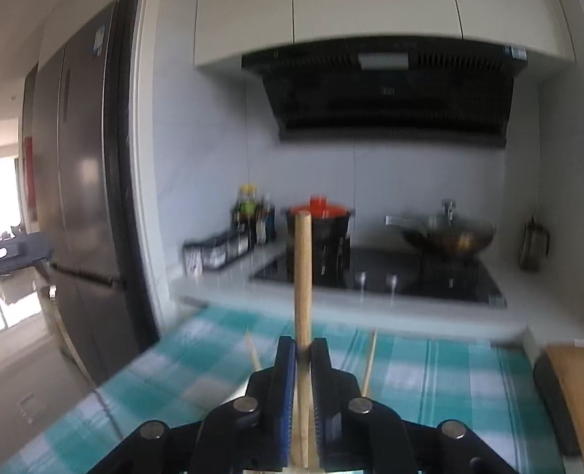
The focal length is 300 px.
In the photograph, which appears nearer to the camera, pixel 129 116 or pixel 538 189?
pixel 129 116

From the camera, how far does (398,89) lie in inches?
35.17

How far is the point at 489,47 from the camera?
590mm

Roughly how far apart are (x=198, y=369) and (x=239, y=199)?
0.843 metres

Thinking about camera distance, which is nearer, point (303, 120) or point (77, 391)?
point (303, 120)

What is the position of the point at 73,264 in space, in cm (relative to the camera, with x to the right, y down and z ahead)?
(-96.8, 9.8, 107.9)

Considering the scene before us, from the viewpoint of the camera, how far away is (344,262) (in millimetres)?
1017

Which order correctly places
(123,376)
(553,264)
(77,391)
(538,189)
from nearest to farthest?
(123,376) < (553,264) < (538,189) < (77,391)

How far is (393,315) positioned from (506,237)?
72.4cm

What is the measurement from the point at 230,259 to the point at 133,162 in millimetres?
483

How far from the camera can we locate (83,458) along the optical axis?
0.303 metres

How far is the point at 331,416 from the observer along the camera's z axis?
0.072 m

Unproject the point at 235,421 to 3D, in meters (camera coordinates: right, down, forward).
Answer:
(-0.015, 0.048, 0.068)

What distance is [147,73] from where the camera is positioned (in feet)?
2.391

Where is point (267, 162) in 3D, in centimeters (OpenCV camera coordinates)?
(-10.8, -33.1, 131.2)

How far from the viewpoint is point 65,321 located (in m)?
1.288

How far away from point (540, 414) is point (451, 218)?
0.625m

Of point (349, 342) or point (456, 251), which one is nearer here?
point (349, 342)

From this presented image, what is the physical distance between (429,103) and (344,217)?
0.501m

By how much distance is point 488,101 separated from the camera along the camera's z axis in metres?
0.784

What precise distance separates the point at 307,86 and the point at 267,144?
372mm

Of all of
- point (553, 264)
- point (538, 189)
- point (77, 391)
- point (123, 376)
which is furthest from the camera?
point (77, 391)

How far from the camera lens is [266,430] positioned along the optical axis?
2.73 inches
